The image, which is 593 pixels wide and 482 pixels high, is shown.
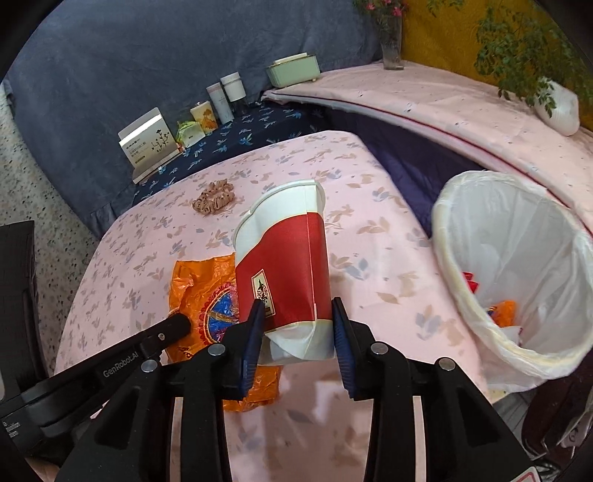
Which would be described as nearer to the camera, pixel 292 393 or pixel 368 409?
pixel 368 409

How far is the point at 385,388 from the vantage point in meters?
0.06

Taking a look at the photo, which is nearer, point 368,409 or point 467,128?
point 368,409

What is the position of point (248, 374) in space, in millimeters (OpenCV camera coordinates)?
(-17, 44, 71)

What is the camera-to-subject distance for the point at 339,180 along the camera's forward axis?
29.3 centimetres

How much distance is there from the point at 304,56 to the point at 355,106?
473 mm

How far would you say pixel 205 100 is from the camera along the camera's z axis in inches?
29.91

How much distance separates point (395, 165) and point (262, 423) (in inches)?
27.99

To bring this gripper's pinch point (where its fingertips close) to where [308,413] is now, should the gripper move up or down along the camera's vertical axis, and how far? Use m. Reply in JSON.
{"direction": "down", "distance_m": 0.082}

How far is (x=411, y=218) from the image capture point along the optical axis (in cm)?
22.3

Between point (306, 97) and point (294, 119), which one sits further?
point (294, 119)

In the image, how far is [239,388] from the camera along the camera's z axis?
6.2cm

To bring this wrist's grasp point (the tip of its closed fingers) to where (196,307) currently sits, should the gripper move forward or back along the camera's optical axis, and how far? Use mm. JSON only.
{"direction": "forward", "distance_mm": 45}

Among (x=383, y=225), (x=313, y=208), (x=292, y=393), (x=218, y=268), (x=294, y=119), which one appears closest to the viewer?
(x=313, y=208)

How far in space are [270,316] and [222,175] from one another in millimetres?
363

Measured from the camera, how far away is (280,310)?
4.31 inches

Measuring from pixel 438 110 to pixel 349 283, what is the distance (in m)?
0.36

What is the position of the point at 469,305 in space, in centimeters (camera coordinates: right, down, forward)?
(12.9, 4.2, 13.4)

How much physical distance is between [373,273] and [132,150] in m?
0.98

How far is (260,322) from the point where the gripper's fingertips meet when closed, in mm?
34

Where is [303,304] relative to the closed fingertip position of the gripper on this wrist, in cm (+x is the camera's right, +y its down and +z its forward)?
(0.1, -1.1, -2.6)

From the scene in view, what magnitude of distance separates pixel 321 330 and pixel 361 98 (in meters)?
0.51

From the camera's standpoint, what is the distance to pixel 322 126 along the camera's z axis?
0.72m

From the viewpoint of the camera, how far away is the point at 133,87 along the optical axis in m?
0.56

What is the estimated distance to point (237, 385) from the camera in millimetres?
62

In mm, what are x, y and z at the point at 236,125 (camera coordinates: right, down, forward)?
(-235, -473, 765)

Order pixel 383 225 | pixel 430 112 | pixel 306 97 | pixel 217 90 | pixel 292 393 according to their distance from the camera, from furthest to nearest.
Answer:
pixel 217 90 → pixel 306 97 → pixel 430 112 → pixel 383 225 → pixel 292 393
